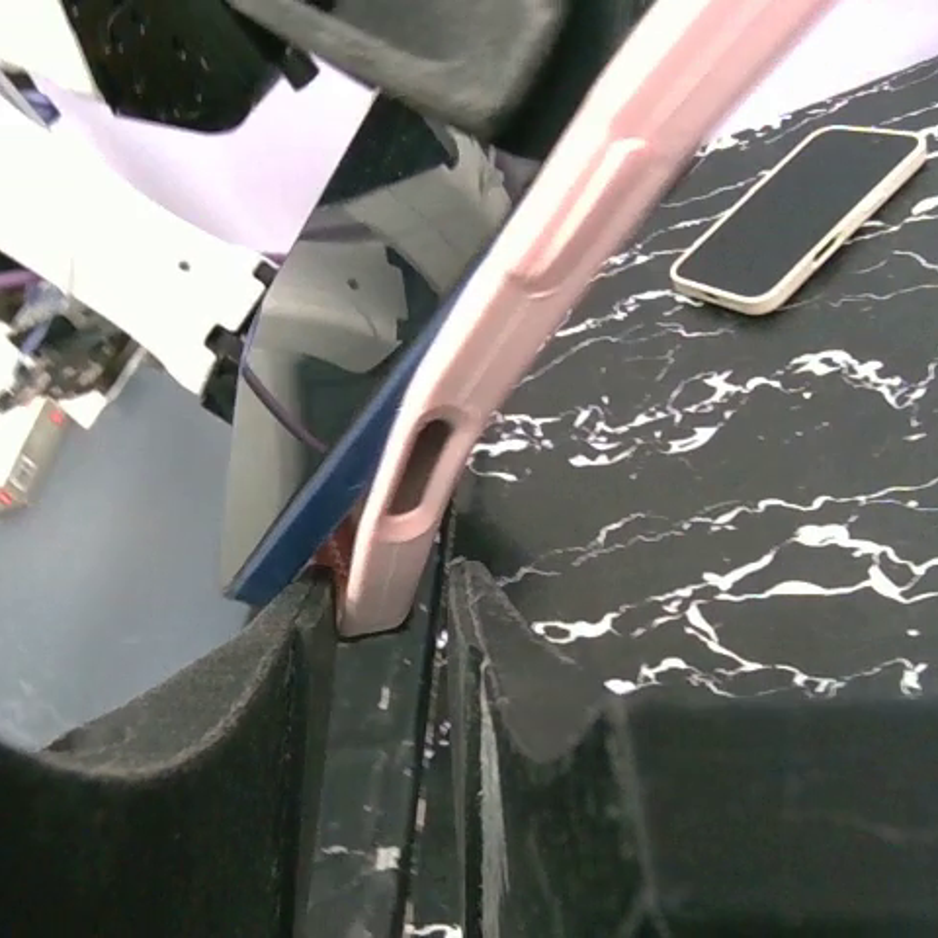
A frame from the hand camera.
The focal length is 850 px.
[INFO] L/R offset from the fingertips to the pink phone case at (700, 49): 1.2 in to the right
